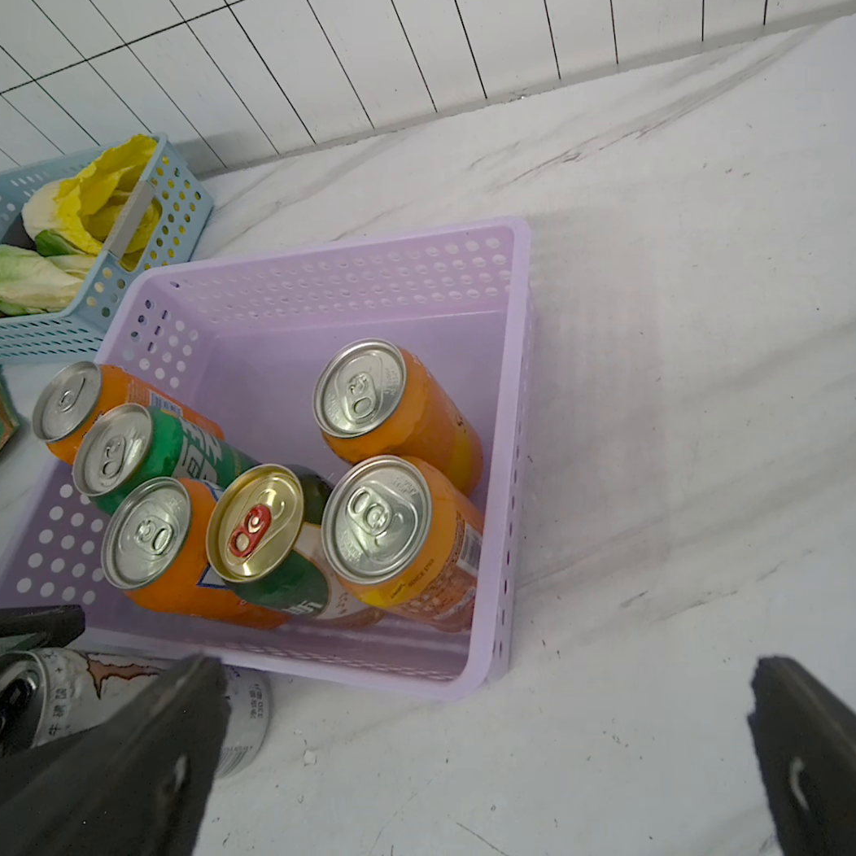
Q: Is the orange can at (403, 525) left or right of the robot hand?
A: The orange can at (403, 525)? left.
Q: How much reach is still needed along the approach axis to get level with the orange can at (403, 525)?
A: 12.5 cm in the pointing direction.
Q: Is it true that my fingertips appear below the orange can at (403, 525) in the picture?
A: Yes.
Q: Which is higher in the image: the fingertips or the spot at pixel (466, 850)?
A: The fingertips are higher in the image.
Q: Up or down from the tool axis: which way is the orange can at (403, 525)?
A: Move down.
